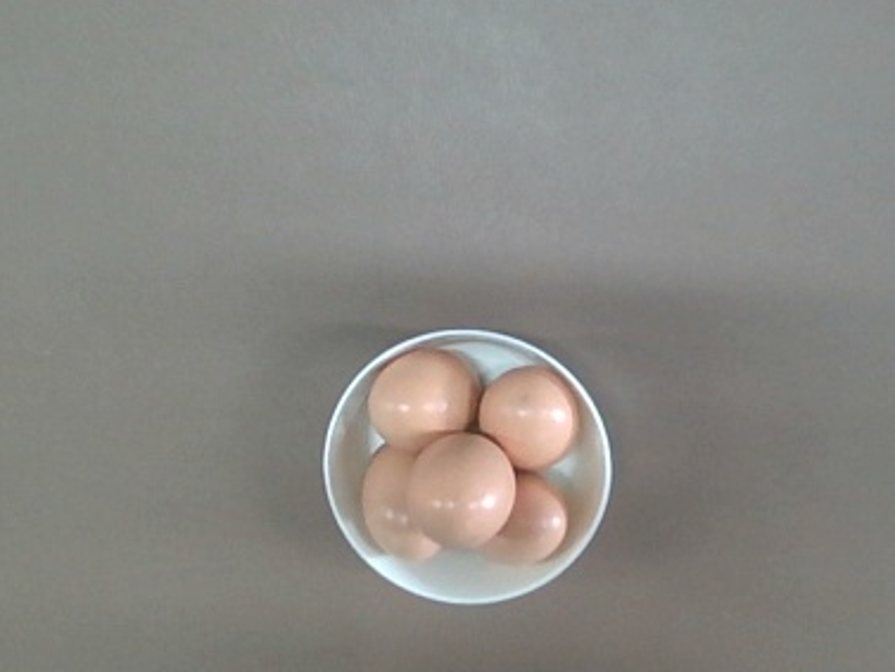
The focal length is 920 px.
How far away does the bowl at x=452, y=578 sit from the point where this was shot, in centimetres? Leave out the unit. 40.1
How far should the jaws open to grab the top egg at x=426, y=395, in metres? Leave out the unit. 0.046
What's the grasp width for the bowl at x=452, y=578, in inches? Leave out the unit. 4.7
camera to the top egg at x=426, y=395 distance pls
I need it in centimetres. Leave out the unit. 36.8
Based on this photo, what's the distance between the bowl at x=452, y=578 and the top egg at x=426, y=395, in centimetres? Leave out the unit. 8.5
